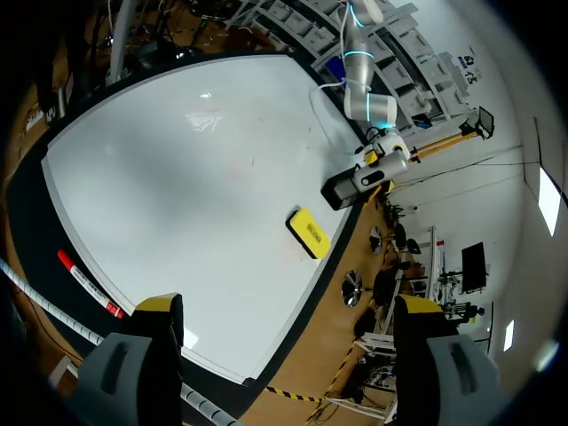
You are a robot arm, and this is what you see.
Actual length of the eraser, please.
11.7 cm
